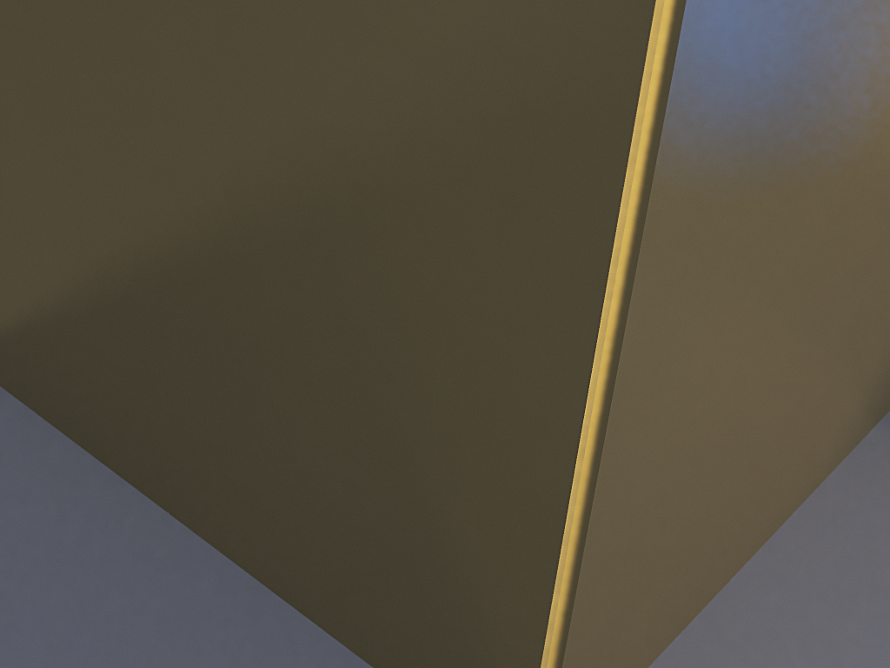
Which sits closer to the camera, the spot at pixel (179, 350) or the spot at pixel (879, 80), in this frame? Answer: spot at pixel (879, 80)
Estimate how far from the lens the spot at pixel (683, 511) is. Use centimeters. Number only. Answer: 60.3
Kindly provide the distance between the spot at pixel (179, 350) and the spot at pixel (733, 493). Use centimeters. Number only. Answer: 17.8
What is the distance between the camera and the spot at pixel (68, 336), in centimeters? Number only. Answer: 67.2
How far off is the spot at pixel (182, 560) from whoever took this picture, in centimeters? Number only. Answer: 68.2
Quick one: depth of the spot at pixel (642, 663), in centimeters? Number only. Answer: 65.6
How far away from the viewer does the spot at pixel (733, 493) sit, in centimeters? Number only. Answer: 63.7
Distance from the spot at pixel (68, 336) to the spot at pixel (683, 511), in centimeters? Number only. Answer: 21.3
